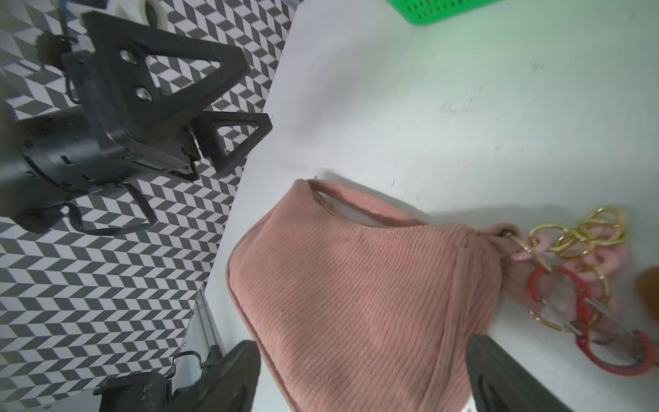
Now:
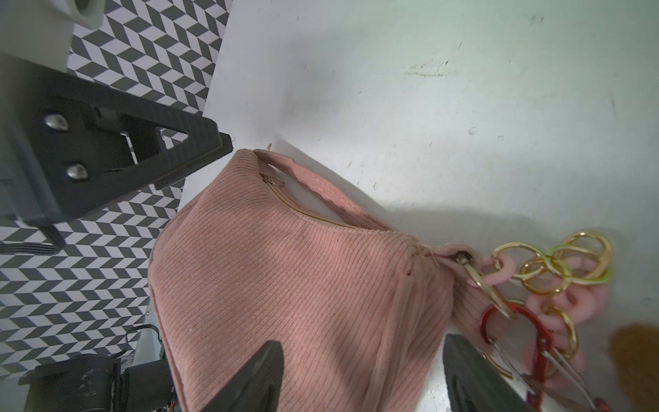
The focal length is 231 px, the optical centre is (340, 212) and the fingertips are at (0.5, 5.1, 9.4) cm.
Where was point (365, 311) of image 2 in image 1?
[432, 278]
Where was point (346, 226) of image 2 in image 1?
[401, 227]
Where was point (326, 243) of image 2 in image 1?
[384, 242]
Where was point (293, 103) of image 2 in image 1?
[338, 141]
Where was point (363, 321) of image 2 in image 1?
[431, 286]
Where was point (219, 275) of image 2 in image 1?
[296, 272]
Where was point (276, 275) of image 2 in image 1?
[343, 271]
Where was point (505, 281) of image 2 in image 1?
[543, 252]
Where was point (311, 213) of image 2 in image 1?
[364, 224]
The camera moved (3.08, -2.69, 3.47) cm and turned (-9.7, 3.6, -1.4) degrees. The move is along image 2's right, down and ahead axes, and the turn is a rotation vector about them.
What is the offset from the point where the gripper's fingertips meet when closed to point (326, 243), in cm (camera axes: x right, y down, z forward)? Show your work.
In image 1: (384, 242)
Lens distortion: small
With the camera's turn undone = (384, 242) rotated by (9.7, -3.6, 1.4) degrees = (369, 203)
Shift in x = 369 - 326 = 43 px
Pixels from centre = 369 - 340 = 29 px
Depth = (focal length * move right - pixels from centre * move ahead) / shift = (231 * 3.08 - 29 * 3.47) / 43 = (711.48 - 100.63) / 43 = 610.85 / 43 = 14.2 cm
Right of the camera = (x - centre x) * depth / focal length = (326 - 340) * 14.2 / 231 = -0.9 cm
Down from the camera = (y - centre y) * depth / focal length = (243 - 212) * 14.2 / 231 = 1.9 cm
From the fingertips = (right, down, depth) - fingertips = (-0.9, 1.9, 14.2) - (0.5, 5.1, 9.4) = (-1.4, -3.2, 4.8) cm
Between the fingers? no
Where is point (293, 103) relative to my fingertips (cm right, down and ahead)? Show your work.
In image 1: (338, 141)
Lens distortion: small
With the camera's turn undone = (338, 141) rotated by (9.7, -3.6, 1.4) degrees = (325, 95)
Shift in x = 325 - 293 = 32 px
Pixels from centre = 325 - 340 = -15 px
Depth = (focal length * move right - pixels from centre * move ahead) / shift = (231 * 3.08 - (-15) * 3.47) / 32 = (711.48 - (-52.05)) / 32 = 763.53 / 32 = 23.9 cm
Right of the camera ~ -4.8 cm
Down from the camera ~ -10.6 cm
From the fingertips = (right, down, depth) - fingertips = (-4.8, -10.6, 23.9) - (0.5, 5.1, 9.4) = (-5.3, -15.7, 14.5) cm
Between the fingers? no
